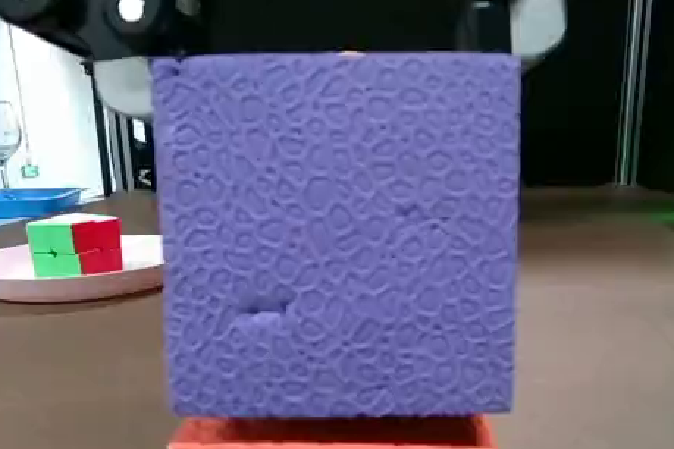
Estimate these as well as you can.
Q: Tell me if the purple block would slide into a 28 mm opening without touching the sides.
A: No.
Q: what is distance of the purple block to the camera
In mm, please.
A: 87
